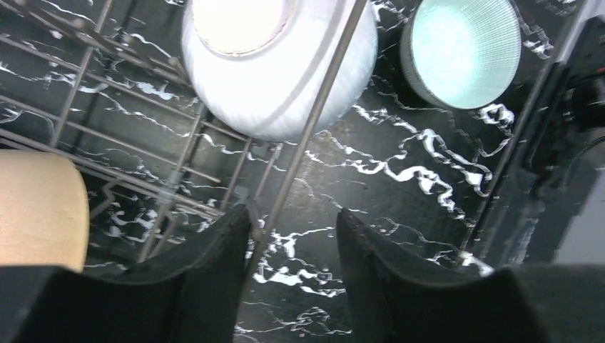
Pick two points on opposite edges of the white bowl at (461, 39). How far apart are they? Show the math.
True span ≈ 10.9 cm
Edges: (400, 54), (520, 54)
Span in the image = 520 - 400 = 120 px
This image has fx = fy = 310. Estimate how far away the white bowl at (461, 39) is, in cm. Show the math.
Distance from the camera = focal length × true span / span in the image = 310 × 10.9 / 120 = 28.2 cm
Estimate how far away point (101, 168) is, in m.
0.261
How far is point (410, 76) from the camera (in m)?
0.271
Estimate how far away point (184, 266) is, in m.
0.076
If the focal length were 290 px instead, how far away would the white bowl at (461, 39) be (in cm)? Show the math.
Distance from the camera = focal length × true span / span in the image = 290 × 10.9 / 120 = 26.3 cm
